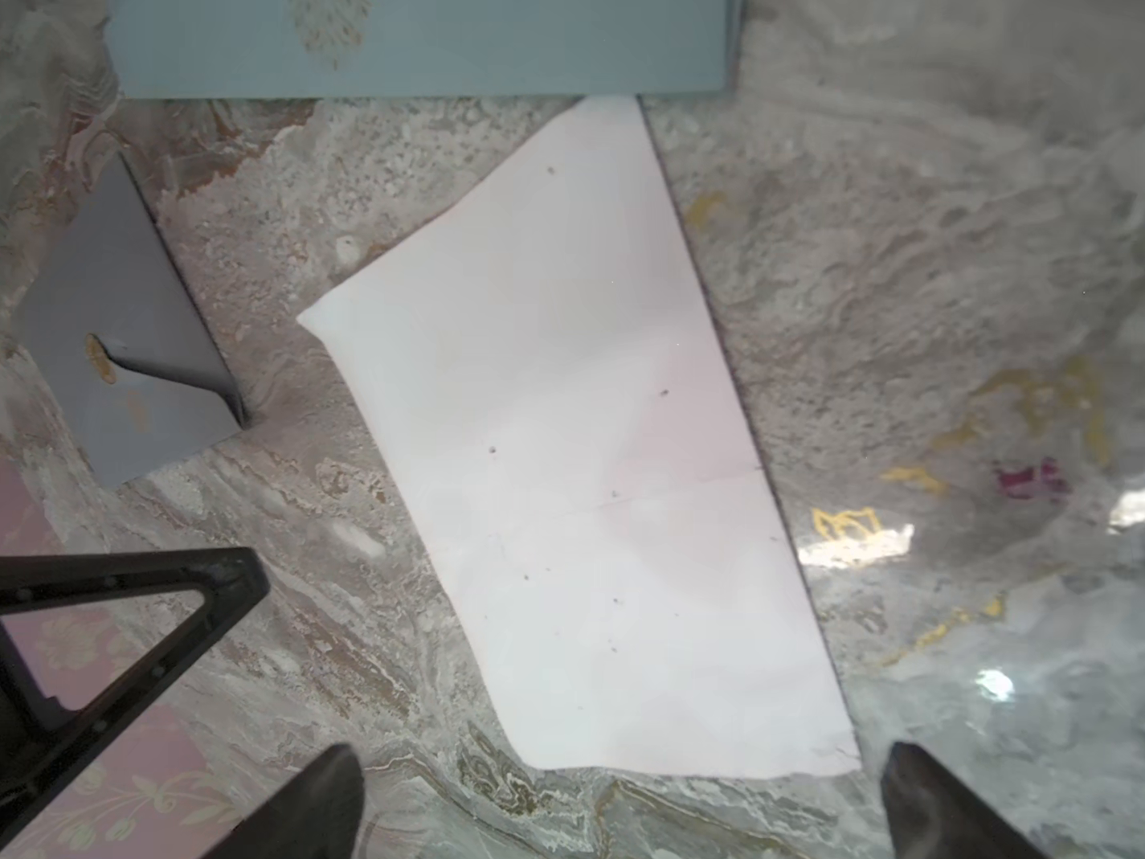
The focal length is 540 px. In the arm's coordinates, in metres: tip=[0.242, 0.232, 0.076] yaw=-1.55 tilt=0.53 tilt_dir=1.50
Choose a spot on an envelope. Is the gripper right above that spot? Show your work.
Envelope: at (115, 339)
Going straight down, the gripper lands at: (740, 584)
Gap right in the picture ≈ -0.323 m
Gap up in the picture ≈ 0.031 m
Picture right, in the arm's axes = (cos(yaw), sin(yaw)) = (cos(-1.55), sin(-1.55)) = (0.021, -1.000)
Picture up, in the arm's axes = (-sin(yaw), cos(yaw)) = (1.000, 0.021)
Move = gap right * picture right + gap up * picture up = -0.323 * (0.021, -1.000) + 0.031 * (1.000, 0.021) = (0.024, 0.324) m
Goal = tip + move = (0.242, 0.232) + (0.024, 0.324) = (0.266, 0.556) m
Length of the move = sqrt(0.024^2 + 0.324^2) = 0.325 m
Lined up (within 0.02 m)? 0.325 >= 0.02, so no
